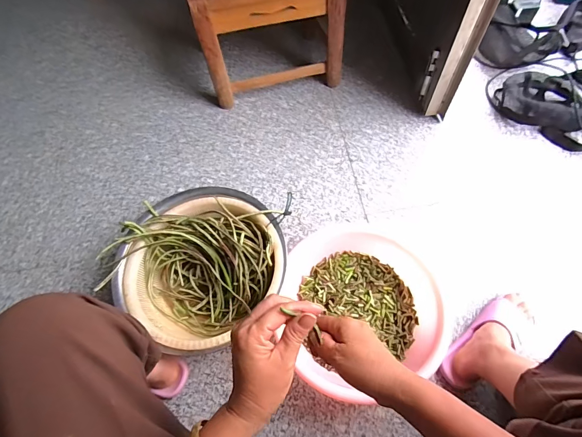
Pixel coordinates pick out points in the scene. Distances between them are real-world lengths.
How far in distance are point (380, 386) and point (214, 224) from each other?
1.606ft

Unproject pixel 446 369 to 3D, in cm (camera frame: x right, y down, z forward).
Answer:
(30.1, 29.2, 65.5)

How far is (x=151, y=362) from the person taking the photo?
0.499m

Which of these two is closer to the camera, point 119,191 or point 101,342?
point 101,342

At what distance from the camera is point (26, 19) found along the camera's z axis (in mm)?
1259

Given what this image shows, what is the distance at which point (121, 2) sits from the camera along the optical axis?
135.9cm

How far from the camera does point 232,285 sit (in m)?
0.686

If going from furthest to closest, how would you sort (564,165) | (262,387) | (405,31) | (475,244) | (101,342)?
(405,31)
(564,165)
(475,244)
(101,342)
(262,387)

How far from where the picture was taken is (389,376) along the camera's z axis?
1.021 ft

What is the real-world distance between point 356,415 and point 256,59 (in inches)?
41.70

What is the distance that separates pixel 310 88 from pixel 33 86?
3.013 ft

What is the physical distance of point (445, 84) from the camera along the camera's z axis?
84.6cm

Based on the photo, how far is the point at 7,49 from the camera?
3.961 feet

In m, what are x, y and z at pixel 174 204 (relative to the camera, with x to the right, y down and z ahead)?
(-0.258, -0.030, 0.753)

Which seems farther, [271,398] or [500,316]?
[500,316]

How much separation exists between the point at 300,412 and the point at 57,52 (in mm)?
1375

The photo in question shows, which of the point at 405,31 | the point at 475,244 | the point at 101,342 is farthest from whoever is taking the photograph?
the point at 405,31

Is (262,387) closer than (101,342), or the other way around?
(262,387)

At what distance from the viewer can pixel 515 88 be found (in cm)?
94.8

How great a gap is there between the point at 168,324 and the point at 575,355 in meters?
0.641

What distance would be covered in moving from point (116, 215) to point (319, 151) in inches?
21.91

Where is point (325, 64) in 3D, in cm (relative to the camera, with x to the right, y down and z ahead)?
(9.9, -44.5, 98.1)

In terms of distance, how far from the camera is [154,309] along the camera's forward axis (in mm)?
689
